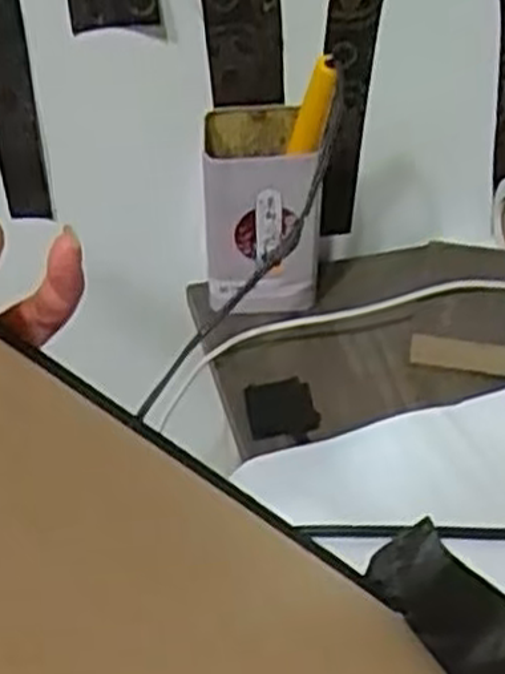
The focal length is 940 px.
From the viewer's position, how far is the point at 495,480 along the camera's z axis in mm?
520

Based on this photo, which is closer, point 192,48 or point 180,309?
point 192,48

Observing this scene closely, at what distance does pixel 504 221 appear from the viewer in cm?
68.7

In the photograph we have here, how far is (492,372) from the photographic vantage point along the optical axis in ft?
1.93

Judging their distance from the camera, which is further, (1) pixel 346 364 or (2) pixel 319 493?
(1) pixel 346 364

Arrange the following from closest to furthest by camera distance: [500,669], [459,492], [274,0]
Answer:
[500,669] < [459,492] < [274,0]

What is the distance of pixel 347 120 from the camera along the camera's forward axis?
0.63 meters

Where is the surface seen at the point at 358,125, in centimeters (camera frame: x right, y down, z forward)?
(6.8, -13.3, 63.6)

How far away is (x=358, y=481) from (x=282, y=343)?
12.3cm

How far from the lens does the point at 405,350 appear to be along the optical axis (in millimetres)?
608

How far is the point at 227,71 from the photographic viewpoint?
1.950 ft

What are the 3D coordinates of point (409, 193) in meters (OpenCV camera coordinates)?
(0.111, -0.098, 0.687)

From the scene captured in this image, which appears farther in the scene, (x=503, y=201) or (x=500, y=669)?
(x=503, y=201)

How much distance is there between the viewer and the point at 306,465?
54.0 cm

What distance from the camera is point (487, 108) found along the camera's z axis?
655 millimetres

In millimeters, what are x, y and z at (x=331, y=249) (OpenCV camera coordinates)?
(56, -60, 690)

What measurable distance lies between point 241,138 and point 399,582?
36.3 centimetres

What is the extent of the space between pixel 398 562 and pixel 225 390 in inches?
10.42

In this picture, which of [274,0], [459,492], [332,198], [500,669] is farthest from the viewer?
[332,198]

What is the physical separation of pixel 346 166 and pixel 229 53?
0.11 metres

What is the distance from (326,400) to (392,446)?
5.7cm

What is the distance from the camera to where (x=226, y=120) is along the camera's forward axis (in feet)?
2.01

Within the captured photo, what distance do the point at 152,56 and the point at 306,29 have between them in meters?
0.09
